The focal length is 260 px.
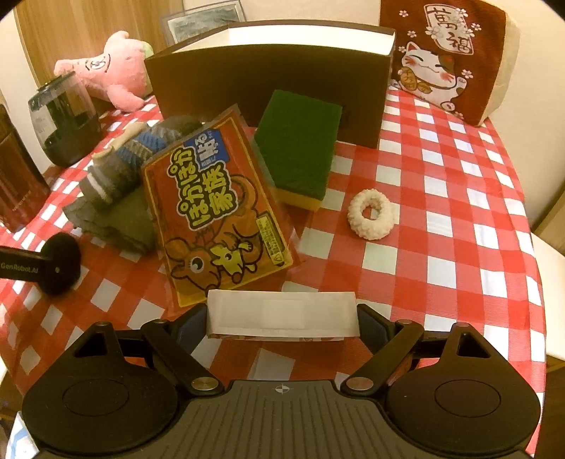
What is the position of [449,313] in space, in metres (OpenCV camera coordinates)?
(0.129, 0.053, 0.168)

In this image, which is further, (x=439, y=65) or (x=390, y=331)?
(x=439, y=65)

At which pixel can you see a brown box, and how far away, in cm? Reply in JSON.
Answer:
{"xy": [268, 81], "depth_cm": 26.6}

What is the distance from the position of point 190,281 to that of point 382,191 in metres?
0.197

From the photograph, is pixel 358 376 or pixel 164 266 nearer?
pixel 358 376

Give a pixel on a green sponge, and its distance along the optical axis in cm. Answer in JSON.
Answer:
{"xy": [300, 144], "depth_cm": 21.3}

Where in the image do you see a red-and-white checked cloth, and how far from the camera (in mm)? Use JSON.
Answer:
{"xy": [441, 219], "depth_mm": 222}

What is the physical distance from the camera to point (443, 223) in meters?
0.219

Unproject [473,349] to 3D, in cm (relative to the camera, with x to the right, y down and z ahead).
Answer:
(6.6, 3.6, 6.8)

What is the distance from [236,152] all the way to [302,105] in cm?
8.5

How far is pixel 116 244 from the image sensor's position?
22.6 centimetres

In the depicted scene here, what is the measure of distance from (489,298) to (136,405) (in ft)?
0.792

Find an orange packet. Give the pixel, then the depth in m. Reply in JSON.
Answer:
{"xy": [219, 204], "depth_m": 0.198}

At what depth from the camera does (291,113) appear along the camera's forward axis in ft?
0.732

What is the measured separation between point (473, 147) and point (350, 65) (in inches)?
8.77

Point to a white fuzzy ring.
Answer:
(371,213)

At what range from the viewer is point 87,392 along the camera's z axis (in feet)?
0.140

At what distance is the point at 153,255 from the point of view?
0.728 ft

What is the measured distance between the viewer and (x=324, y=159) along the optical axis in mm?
211

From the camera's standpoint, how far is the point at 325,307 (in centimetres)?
12.9

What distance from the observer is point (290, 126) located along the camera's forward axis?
8.60 inches

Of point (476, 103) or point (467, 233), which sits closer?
point (467, 233)
